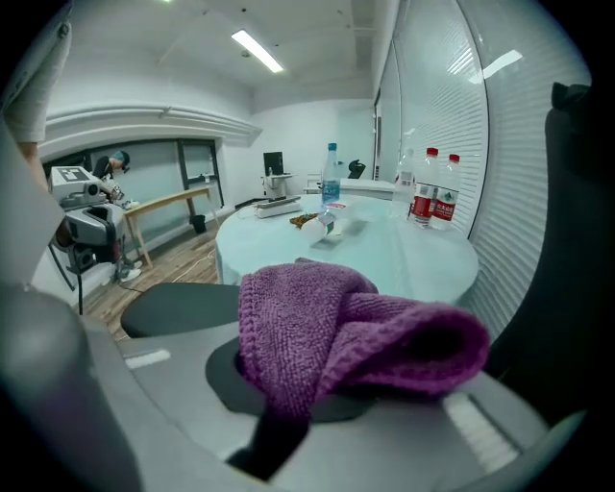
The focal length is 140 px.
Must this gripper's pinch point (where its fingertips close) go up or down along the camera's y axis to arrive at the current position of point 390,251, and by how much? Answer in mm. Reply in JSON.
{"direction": "up", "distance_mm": 34}

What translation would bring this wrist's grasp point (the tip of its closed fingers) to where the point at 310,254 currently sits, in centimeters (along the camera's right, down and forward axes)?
(1.8, -3.0, 15.2)

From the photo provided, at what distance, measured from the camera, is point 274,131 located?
10.533 ft

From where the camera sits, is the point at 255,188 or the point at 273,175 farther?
the point at 255,188

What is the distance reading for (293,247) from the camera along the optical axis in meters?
0.282

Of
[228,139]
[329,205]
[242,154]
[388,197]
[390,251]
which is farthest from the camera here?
[242,154]

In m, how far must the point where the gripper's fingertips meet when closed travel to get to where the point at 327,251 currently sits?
0.169

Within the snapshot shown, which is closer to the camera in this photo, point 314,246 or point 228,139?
point 314,246

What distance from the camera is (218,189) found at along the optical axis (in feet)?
11.064

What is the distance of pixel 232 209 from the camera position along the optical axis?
3.627 metres

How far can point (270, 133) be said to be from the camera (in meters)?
3.262

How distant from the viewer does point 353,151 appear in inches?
114.64

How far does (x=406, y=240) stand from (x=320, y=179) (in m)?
3.504

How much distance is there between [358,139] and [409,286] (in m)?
3.645

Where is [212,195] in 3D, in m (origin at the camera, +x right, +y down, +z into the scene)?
(-2.313, -1.158, 3.243)

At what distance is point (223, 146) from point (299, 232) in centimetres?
393.7

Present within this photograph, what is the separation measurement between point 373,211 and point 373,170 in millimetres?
3158

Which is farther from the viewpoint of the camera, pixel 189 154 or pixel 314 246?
pixel 189 154

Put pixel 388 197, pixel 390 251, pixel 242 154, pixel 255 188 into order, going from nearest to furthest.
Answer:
pixel 390 251 < pixel 388 197 < pixel 242 154 < pixel 255 188

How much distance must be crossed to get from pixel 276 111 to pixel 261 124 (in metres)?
0.519

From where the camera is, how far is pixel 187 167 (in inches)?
97.63

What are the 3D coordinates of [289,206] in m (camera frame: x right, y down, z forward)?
(-0.050, -0.121, 0.489)

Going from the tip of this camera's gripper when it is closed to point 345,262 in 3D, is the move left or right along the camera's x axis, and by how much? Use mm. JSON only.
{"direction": "right", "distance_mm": 74}

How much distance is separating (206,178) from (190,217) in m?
1.015

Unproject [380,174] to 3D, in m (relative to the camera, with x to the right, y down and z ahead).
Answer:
(1.235, -1.094, 2.100)

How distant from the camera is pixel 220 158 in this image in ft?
9.993

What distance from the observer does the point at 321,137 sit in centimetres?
298.5
